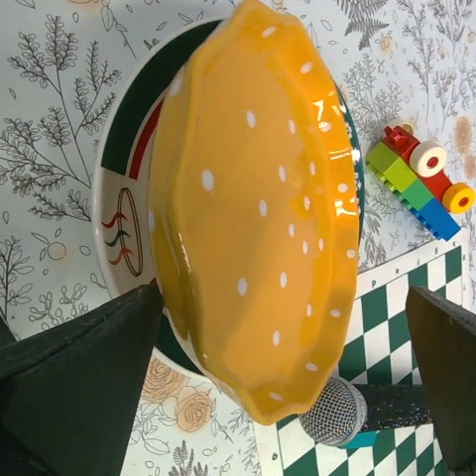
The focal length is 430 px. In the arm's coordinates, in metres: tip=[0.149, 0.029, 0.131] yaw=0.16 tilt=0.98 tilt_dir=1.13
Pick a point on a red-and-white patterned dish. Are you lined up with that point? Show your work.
Red-and-white patterned dish: at (122, 218)
Where the gripper would land if it went straight down: (139, 254)
Error right in the picture ≈ -0.031 m
Error up in the picture ≈ 0.024 m
Picture right, in the arm's axes = (cos(yaw), sin(yaw)) = (cos(0.16), sin(0.16)) = (0.987, 0.159)
Picture up, in the arm's axes = (-sin(yaw), cos(yaw)) = (-0.159, 0.987)
Move = error right * picture right + error up * picture up = -0.031 * (0.987, 0.159) + 0.024 * (-0.159, 0.987) = (-0.034, 0.019) m
Goal = tip + move = (0.149, 0.029) + (-0.034, 0.019) = (0.115, 0.048) m
Length of the move = sqrt((-0.034)^2 + 0.019^2) = 0.039 m
Lined up (within 0.02 m)? 0.039 >= 0.02, so no
